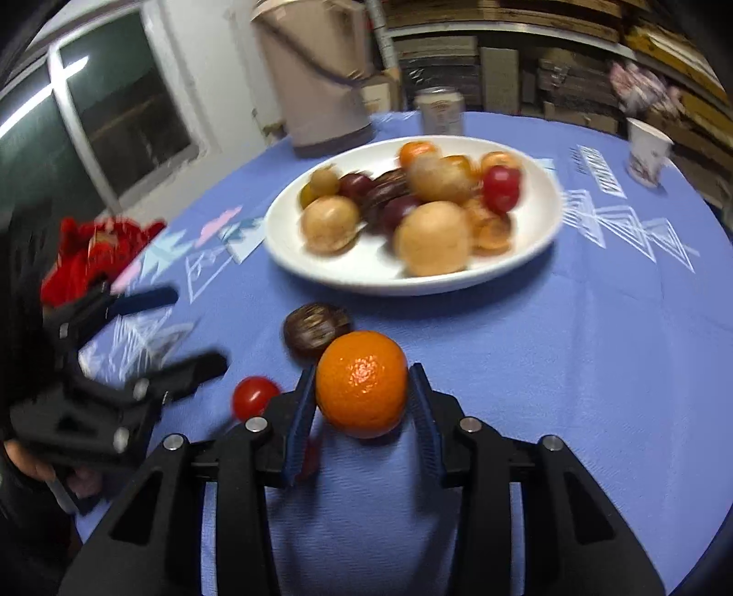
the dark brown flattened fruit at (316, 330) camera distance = 0.152 m
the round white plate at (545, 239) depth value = 0.136 m
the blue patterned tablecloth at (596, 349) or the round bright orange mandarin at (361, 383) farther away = the blue patterned tablecloth
